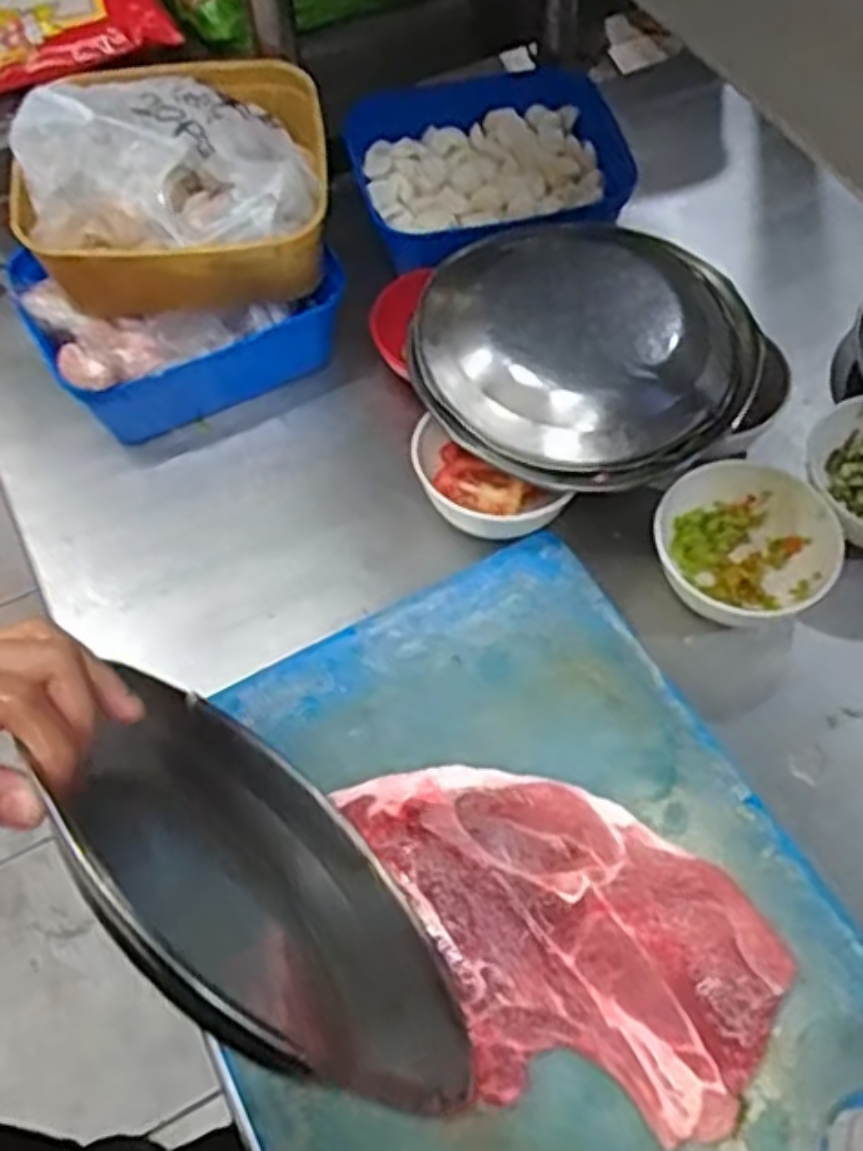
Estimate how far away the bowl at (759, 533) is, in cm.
62.9
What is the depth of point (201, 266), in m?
0.632
